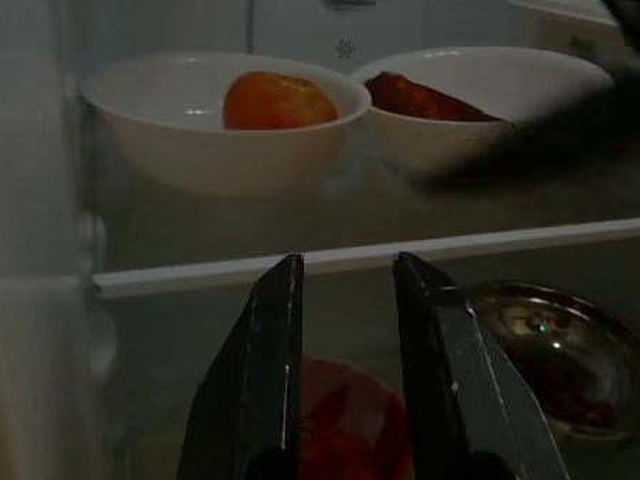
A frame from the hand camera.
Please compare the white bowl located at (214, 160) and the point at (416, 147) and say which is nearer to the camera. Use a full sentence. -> In the depth comparison of the white bowl located at (214, 160) and the point at (416, 147), the closer one is the white bowl located at (214, 160).
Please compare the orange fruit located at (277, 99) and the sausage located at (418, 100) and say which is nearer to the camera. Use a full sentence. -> In the depth comparison of the orange fruit located at (277, 99) and the sausage located at (418, 100), the closer one is the orange fruit.
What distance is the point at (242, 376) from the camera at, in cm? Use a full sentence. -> The camera sees the point at (242, 376) at a depth of 7.5 centimetres.
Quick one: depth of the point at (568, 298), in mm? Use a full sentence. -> Measured from the camera, the point at (568, 298) is 519 millimetres away.
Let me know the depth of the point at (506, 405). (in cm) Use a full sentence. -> The point at (506, 405) has a depth from the camera of 7.0 centimetres.
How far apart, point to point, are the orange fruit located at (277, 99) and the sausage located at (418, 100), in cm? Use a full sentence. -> The vector from the orange fruit located at (277, 99) to the sausage located at (418, 100) has a length of 11.4 centimetres.
